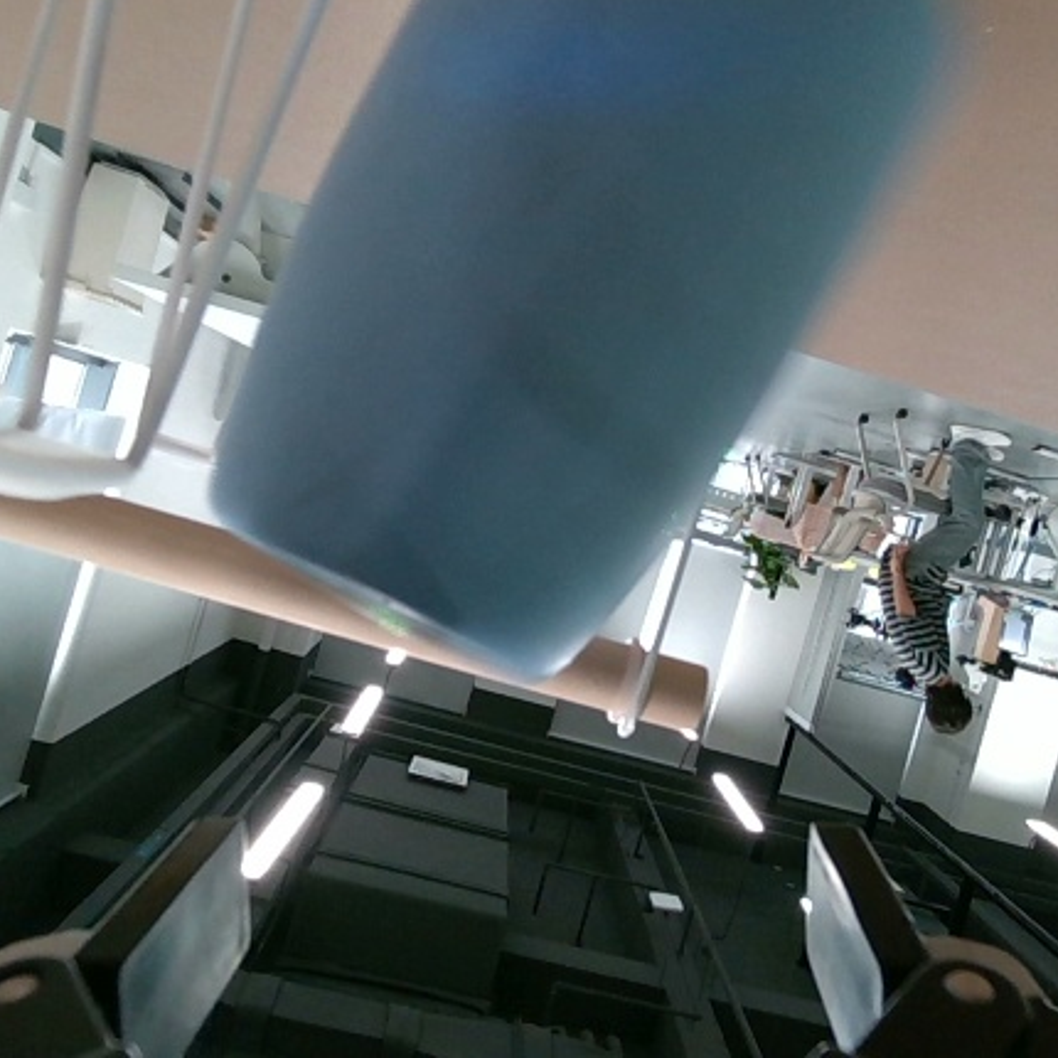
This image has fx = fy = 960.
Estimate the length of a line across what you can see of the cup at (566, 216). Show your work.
Real span ≈ 6.5 cm
Edges: (359, 103), (793, 340)
Span in the image = sqrt((793 - 359)^2 + (340 - 103)^2) = 494 px
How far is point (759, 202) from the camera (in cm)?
11.8
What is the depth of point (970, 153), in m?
0.29
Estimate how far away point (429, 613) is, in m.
0.12
